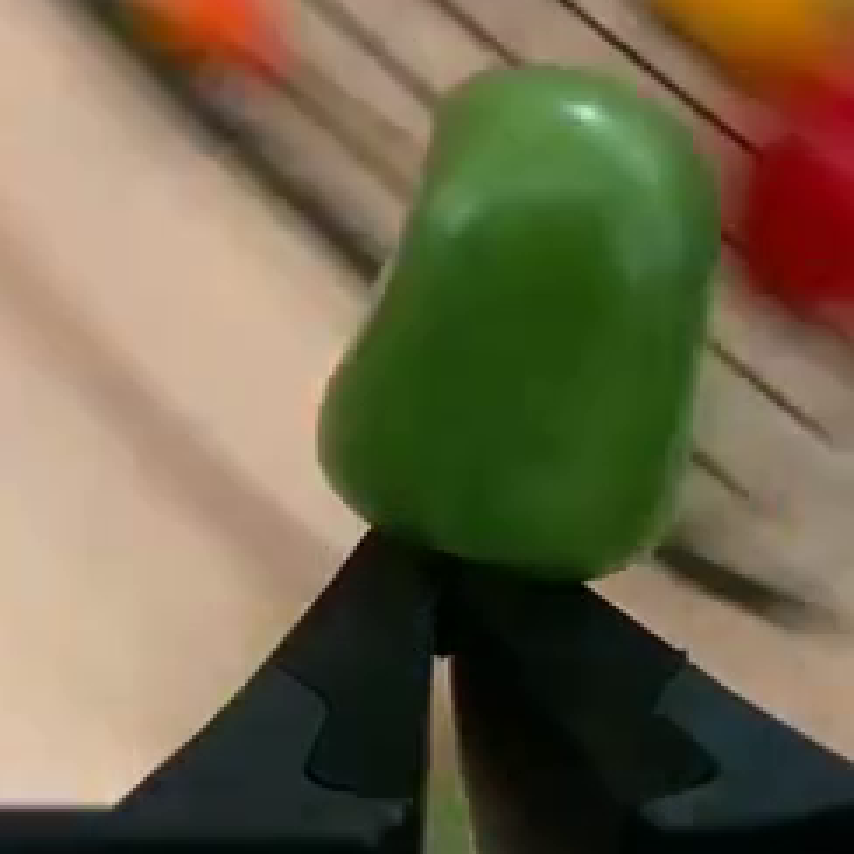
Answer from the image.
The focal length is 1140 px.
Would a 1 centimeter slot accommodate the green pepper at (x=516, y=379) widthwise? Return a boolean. False
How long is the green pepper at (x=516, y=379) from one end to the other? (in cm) 4
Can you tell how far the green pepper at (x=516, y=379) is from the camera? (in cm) 9
